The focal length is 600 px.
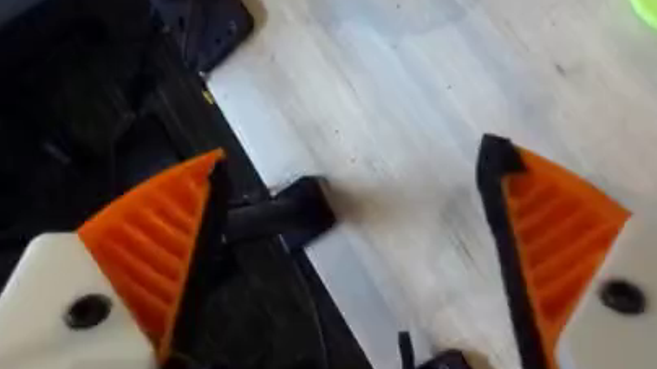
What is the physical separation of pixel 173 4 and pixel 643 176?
15.62 inches

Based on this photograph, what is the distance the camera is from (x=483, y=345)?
42.3 centimetres

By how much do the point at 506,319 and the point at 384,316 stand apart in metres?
0.089

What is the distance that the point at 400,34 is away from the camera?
0.441 m

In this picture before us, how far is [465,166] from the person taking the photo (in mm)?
423

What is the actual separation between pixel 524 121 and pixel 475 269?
0.358ft

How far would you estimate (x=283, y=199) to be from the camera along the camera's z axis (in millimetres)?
447

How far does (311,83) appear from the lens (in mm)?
474

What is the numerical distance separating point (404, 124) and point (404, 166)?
3.2 centimetres

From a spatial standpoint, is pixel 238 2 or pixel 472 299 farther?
pixel 238 2

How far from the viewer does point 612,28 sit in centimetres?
38.2

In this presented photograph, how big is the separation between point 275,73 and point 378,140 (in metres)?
0.106

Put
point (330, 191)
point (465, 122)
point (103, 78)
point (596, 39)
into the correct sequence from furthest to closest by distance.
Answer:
1. point (103, 78)
2. point (330, 191)
3. point (465, 122)
4. point (596, 39)

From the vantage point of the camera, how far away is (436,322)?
17.18 inches

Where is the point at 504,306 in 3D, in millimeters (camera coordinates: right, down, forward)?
(122, 84, 416)

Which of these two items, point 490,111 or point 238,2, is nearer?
point 490,111

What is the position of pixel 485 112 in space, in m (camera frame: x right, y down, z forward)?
(0.111, -0.051, 0.417)

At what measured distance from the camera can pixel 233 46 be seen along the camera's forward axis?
0.499 m

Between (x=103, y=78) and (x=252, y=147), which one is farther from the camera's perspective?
(x=103, y=78)

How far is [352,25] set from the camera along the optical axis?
456mm

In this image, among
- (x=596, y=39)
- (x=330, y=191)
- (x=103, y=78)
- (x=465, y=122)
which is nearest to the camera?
(x=596, y=39)

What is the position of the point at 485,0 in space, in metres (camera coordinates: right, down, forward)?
(0.111, -0.130, 0.414)

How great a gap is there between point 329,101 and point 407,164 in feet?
0.267
